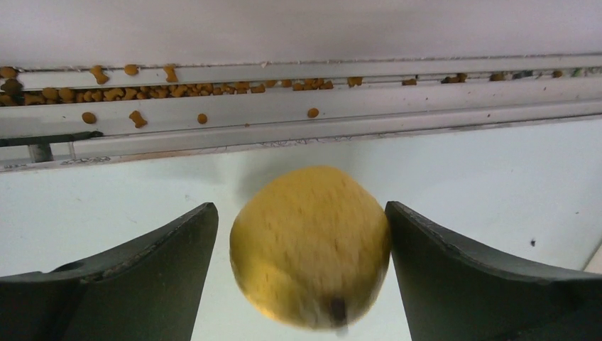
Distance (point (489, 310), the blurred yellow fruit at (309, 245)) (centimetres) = 6
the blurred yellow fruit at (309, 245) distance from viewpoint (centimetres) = 11
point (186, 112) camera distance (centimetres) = 20
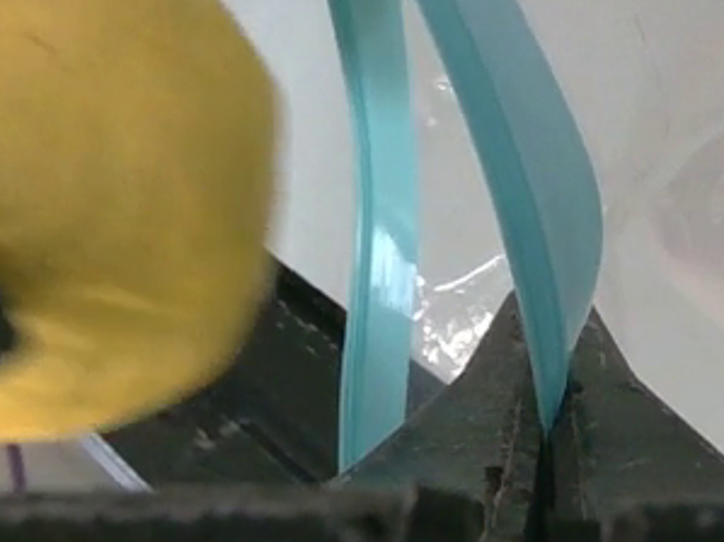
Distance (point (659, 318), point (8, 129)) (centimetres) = 31
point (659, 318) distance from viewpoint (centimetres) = 38
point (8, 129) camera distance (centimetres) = 11
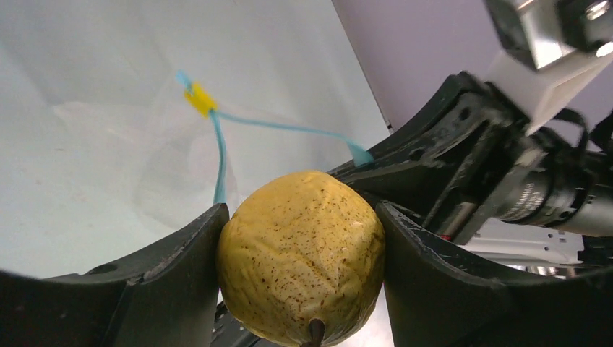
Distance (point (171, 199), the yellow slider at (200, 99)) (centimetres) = 14
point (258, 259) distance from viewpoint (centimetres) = 10
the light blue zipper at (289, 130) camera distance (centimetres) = 52
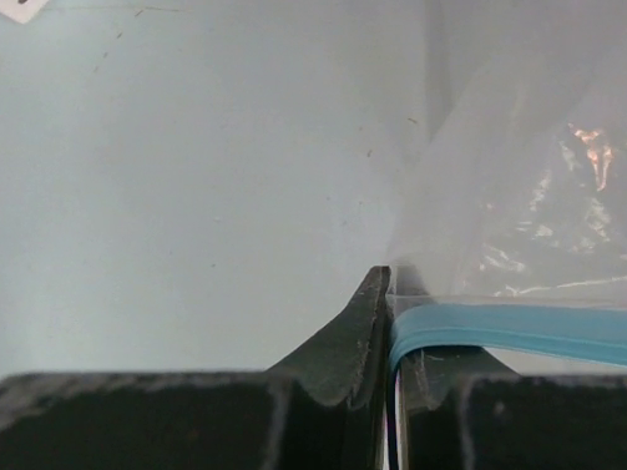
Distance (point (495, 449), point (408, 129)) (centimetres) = 35
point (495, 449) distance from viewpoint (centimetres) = 3
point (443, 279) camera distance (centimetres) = 37
